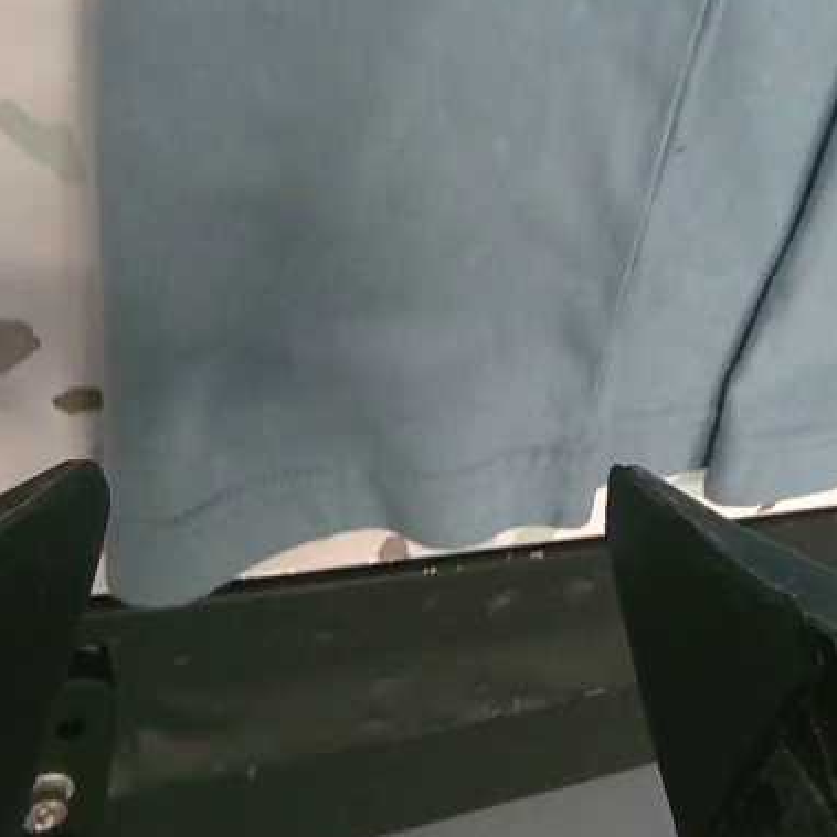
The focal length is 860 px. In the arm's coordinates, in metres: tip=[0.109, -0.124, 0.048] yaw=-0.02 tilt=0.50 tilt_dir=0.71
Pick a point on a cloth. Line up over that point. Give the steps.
Cloth: at (551, 142)
Where the gripper would land: (288, 365)
Gap right in the picture ≈ 0.061 m
Gap up in the picture ≈ 0.041 m
Picture right, in the arm's axes = (cos(yaw), sin(yaw)) = (cos(-0.02), sin(-0.02)) = (1.000, -0.020)
Picture up, in the arm's axes = (-sin(yaw), cos(yaw)) = (0.020, 1.000)
Move = gap right × picture right + gap up × picture up = 0.061 × (1.000, -0.020) + 0.041 × (0.020, 1.000) = (0.062, 0.040) m
New position = tip + move = (0.109, -0.124) + (0.062, 0.040) = (0.171, -0.084) m
Length of the move = √(0.062² + 0.040²) = 0.074 m
Lined up before moving (within 0.02 m)? 0.074 ≥ 0.02, so no
